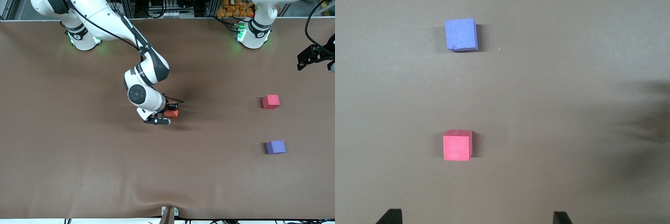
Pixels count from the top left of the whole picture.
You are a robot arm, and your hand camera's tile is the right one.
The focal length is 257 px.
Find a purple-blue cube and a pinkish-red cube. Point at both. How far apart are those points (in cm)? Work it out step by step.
Purple-blue cube: pixel (460, 35), depth ≈ 54.0 cm
Pinkish-red cube: pixel (457, 146), depth ≈ 58.9 cm
Difference across the image ≈ 23.8 cm
Depth difference = 58.9 - 54.0 = 4.9 cm
Distance = √(difference across the image² + depth difference²) = √(23.8² + 4.9²) = 24.3 cm
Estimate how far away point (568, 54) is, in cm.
59.6
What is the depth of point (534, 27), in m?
0.586
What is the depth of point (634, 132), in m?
0.629
